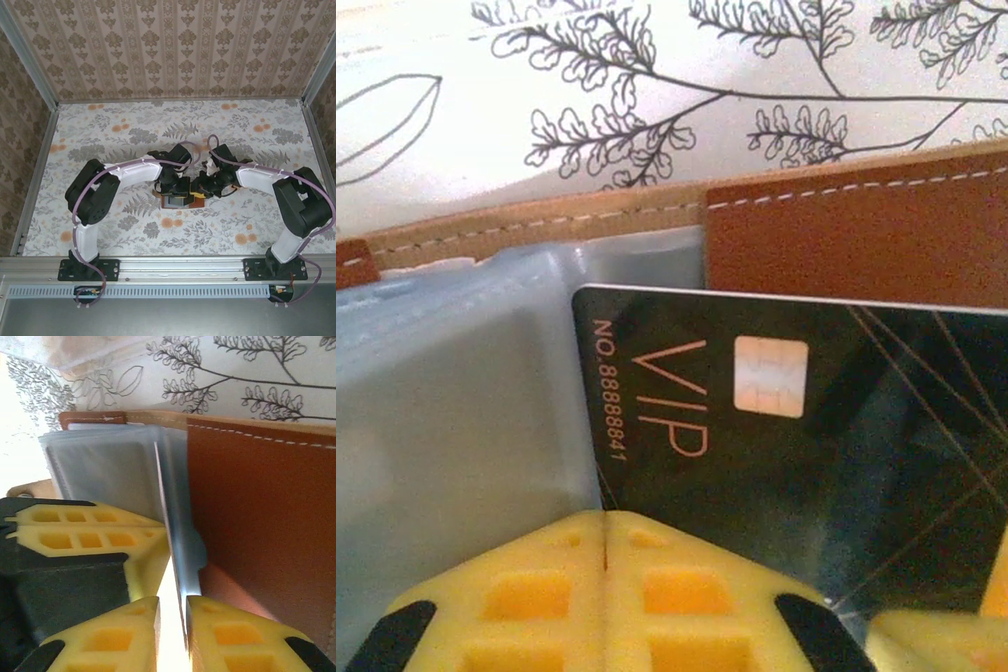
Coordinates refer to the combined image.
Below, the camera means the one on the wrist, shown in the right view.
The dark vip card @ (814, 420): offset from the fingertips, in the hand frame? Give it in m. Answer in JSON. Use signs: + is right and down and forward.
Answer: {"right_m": 0.026, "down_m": -0.032, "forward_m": -0.011}
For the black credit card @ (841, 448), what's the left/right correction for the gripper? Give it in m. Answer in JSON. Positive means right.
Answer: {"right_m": 0.030}
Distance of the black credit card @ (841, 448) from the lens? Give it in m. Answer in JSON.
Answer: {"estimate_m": 0.070}
